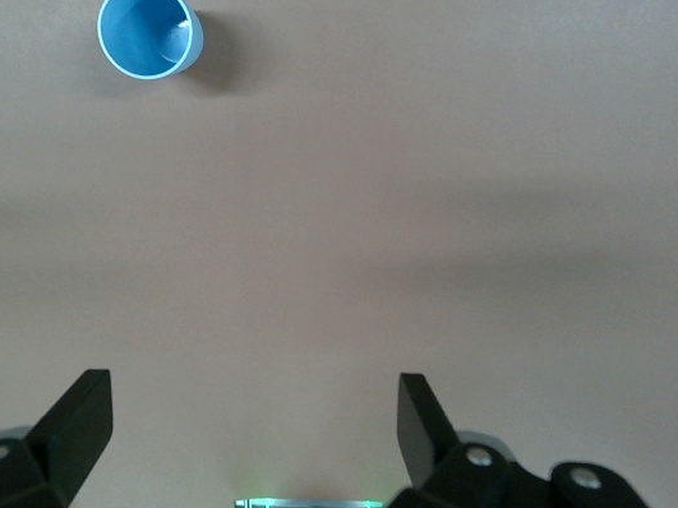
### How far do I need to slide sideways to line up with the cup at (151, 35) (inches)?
It comes to 4.9in left.

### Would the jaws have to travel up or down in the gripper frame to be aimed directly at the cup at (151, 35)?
Move the gripper up.

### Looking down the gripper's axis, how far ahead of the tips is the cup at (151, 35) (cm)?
Looks like 35.1cm.

